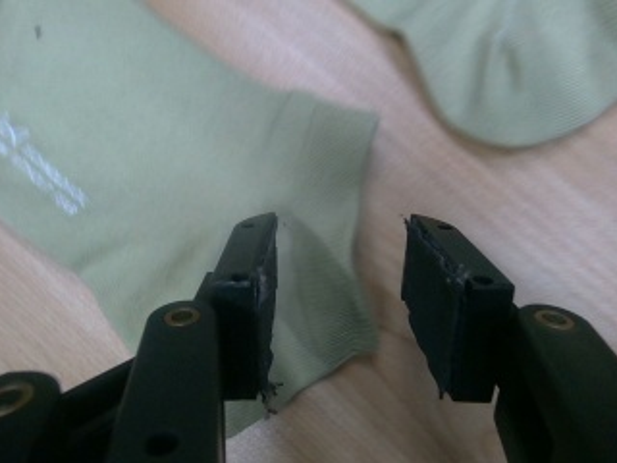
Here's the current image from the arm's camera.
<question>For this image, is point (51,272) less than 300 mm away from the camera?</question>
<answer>Yes.</answer>
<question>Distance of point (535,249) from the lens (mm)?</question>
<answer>Approx. 121 mm.</answer>
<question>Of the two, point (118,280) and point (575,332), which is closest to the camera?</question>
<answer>Point (575,332).</answer>
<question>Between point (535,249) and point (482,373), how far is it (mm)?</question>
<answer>Approx. 60 mm.</answer>
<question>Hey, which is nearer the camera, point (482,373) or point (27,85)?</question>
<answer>Point (482,373).</answer>
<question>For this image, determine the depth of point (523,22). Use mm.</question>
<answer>Approx. 131 mm.</answer>
